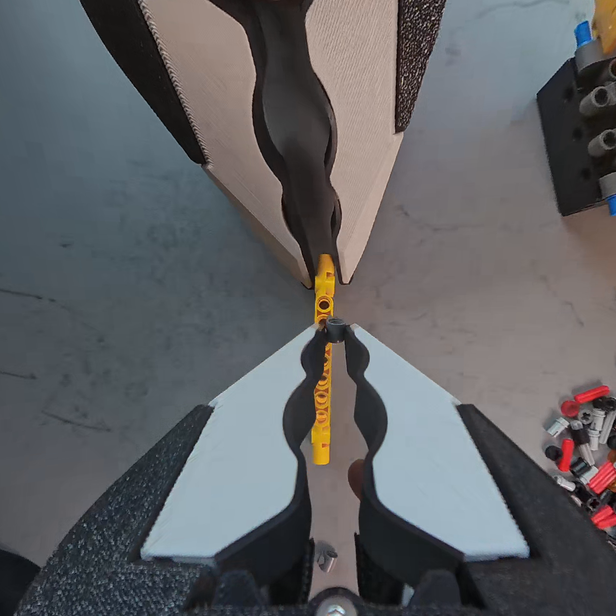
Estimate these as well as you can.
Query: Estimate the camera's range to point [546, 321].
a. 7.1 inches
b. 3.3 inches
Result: a.
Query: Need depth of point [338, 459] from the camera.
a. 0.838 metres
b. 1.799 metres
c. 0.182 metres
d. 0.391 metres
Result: c.
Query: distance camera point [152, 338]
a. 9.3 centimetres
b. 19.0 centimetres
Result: b.
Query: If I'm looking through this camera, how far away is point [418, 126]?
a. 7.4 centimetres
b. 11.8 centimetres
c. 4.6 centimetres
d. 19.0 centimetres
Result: d.
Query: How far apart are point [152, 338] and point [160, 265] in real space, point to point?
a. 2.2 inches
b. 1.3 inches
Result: b.
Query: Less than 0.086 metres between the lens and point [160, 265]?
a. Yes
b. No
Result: b.
